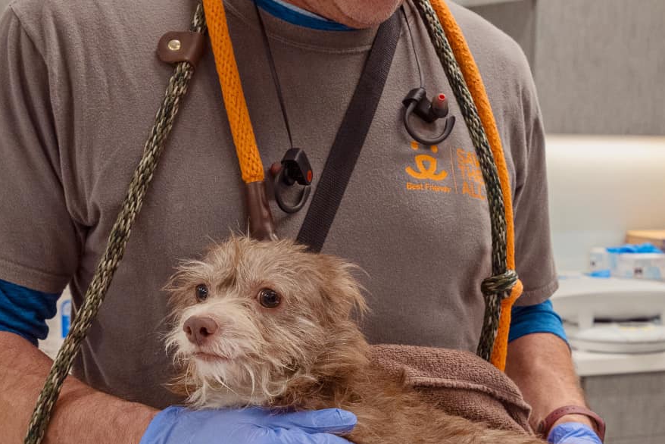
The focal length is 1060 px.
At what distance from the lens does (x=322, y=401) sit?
1131 millimetres

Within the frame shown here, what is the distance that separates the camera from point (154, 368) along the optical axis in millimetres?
1315

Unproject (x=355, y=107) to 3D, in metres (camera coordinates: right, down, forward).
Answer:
(0.03, -0.15, 1.36)

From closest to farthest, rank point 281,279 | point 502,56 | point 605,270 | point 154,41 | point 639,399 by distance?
point 281,279, point 154,41, point 502,56, point 639,399, point 605,270

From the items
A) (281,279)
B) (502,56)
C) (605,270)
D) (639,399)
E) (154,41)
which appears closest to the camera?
(281,279)

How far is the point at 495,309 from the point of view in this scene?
4.60 feet

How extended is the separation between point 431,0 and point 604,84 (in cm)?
251

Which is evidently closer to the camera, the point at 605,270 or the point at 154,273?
the point at 154,273

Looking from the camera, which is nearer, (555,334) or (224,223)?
(224,223)

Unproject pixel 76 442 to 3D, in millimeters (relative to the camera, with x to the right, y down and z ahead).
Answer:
(-283, 244, 1169)

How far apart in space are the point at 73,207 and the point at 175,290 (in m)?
0.19

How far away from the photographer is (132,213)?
1.14 m

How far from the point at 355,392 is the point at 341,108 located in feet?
1.30

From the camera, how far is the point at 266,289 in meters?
1.11

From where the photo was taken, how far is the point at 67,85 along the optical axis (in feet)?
4.18

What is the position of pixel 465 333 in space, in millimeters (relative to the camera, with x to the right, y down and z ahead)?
(180, 151, 1427)

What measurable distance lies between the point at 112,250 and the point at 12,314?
0.75 feet

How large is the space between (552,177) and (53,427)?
330 centimetres

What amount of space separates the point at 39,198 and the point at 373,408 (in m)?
0.47

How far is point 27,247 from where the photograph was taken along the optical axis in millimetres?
1249

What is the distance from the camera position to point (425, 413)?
120 centimetres

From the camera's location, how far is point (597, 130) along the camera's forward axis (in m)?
3.82

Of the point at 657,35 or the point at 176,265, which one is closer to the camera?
the point at 176,265
